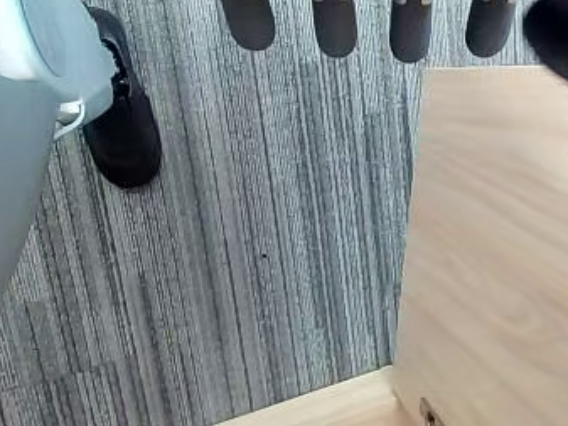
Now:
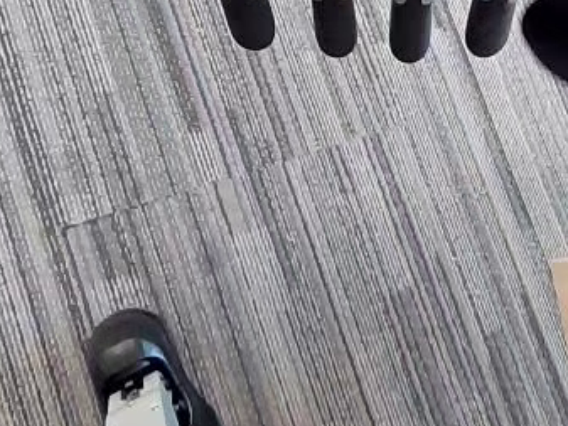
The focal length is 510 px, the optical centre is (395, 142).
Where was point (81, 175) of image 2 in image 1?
out of view
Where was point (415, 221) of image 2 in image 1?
hidden
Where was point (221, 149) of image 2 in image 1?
out of view
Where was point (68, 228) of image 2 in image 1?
out of view
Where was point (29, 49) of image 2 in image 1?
out of view
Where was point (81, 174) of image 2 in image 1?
out of view
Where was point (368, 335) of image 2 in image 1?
[275, 84]
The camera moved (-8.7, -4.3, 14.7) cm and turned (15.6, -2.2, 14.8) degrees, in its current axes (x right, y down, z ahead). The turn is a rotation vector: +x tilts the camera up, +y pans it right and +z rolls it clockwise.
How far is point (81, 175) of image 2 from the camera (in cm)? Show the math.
In image 1: out of view, so can't triangulate
Estimated depth ≈ 41.5 cm
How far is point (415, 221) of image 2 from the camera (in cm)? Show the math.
In image 1: hidden, so can't triangulate
Estimated depth ≈ 49.9 cm
